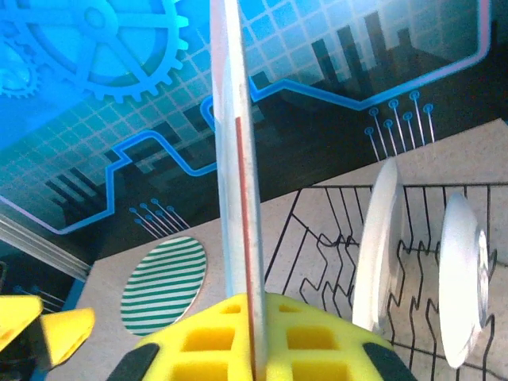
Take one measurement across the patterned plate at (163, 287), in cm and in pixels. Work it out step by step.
Real size ≈ 25.3 cm
Edges: (132, 333), (194, 239)
Size in the image = √((194 − 132)² + (333 − 239)²) = 113 px
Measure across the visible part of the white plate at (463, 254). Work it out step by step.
Real size ≈ 17.7 cm
Edges: (463, 196), (463, 362)
Size in the image = 362 − 196 = 166 px
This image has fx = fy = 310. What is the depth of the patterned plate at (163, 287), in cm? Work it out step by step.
Distance from the camera = focal length × real size / size in the image = 310 × 25.3 / 113 = 69.4 cm
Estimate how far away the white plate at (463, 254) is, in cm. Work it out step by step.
Distance from the camera = focal length × real size / size in the image = 310 × 17.7 / 166 = 33.1 cm
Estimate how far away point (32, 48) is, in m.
0.52
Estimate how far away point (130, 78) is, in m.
0.55
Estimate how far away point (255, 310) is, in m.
0.07
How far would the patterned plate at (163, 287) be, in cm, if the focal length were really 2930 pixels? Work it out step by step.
Distance from the camera = focal length × real size / size in the image = 2930 × 25.3 / 113 = 656.0 cm
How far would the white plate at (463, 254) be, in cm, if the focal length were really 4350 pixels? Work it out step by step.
Distance from the camera = focal length × real size / size in the image = 4350 × 17.7 / 166 = 463.8 cm
